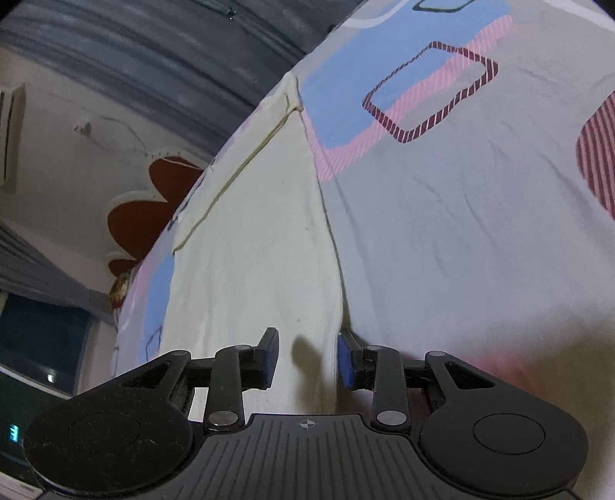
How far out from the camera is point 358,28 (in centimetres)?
34.3

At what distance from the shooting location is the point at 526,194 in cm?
10.7

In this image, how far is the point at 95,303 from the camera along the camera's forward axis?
1.814 metres

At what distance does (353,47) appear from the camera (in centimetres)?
32.3

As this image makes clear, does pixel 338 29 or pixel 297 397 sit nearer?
pixel 297 397

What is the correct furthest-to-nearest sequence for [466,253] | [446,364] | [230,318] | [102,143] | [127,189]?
[127,189], [102,143], [230,318], [466,253], [446,364]

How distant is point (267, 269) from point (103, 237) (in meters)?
2.195

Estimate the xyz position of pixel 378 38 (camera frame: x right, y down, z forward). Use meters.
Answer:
(0.092, -0.299, 0.279)

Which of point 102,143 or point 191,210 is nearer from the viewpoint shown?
point 191,210

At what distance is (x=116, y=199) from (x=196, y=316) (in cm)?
175.4

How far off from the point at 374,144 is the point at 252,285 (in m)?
0.167

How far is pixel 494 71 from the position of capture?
13.7cm

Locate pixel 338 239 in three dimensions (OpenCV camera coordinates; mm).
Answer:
(21, -19, 202)

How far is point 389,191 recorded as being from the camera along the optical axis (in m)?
0.181

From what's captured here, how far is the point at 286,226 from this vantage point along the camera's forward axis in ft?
0.857

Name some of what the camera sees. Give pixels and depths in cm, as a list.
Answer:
- grey bedsheet (461, 215): 13.4 cm

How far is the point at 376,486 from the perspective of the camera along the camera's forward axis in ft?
0.124

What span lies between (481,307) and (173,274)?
53.1 centimetres
